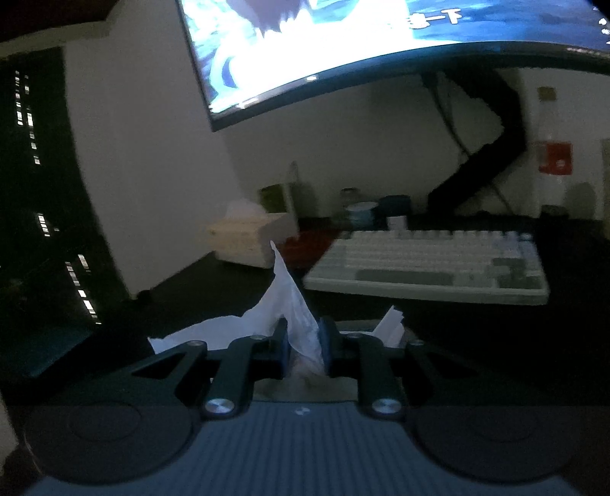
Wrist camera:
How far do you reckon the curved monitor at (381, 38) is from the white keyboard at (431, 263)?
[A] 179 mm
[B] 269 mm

[B]

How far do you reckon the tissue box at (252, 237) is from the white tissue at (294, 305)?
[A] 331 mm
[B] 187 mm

[A]

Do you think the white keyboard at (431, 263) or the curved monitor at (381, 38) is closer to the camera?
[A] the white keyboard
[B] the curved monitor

[B]

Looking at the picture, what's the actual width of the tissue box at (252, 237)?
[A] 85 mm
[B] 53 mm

[A]

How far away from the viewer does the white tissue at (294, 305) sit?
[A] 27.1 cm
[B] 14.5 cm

[B]

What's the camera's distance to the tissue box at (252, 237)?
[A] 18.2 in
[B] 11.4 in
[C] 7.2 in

[A]

